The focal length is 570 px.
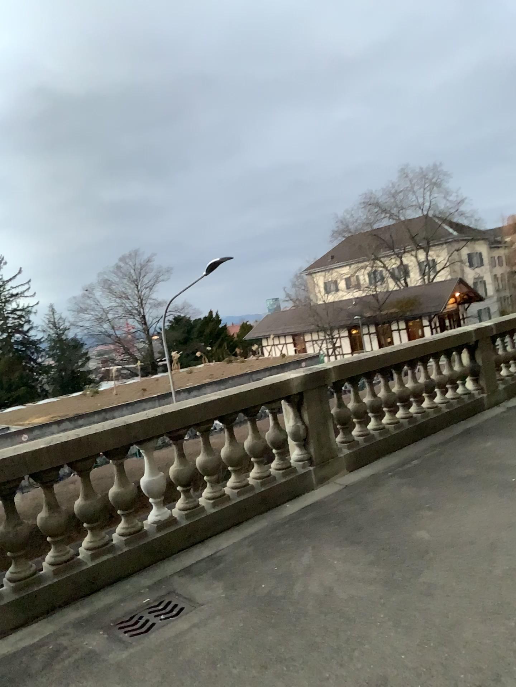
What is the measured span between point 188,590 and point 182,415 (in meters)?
1.29

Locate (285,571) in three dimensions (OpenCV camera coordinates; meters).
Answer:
(0.18, 1.50, 3.63)

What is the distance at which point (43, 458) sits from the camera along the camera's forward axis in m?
3.72

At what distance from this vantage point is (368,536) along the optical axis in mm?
3893

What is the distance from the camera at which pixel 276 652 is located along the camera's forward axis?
2727 mm

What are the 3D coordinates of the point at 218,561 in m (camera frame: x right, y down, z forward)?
(-0.28, 1.59, 4.02)

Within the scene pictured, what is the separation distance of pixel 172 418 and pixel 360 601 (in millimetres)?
1952

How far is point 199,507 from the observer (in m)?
4.54

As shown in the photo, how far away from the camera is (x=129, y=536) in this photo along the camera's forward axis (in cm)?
410

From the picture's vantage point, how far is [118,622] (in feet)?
11.0

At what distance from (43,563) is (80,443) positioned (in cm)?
80

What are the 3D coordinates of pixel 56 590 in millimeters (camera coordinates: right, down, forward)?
(-1294, 1646, 3676)

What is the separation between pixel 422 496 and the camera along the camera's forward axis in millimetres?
4469

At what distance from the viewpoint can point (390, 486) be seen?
4887mm

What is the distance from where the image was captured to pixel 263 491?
494 centimetres

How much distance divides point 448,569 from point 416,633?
0.66 m
